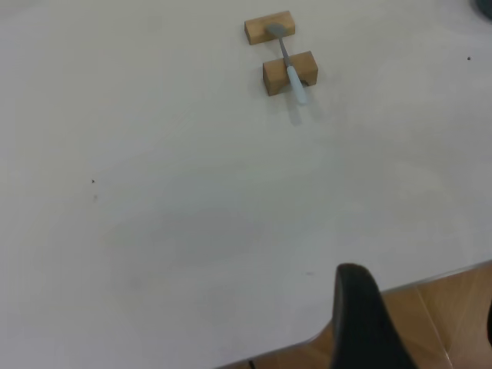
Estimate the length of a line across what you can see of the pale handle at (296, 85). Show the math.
Actual span ≈ 4.8 cm
Edges: (289, 66), (304, 104)
Span in pixels = √((304 − 289)² + (104 − 66)²) = 41 px
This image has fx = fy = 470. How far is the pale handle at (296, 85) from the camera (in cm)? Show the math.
Distance = focal length × actual span / span in pixels = 470 × 4.8 / 41 = 55.0 cm
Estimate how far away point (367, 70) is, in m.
0.591
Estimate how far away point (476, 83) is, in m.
0.574
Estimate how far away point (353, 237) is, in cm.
49.3
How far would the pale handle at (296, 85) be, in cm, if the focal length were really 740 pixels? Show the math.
Distance = focal length × actual span / span in pixels = 740 × 4.8 / 41 = 86.6 cm
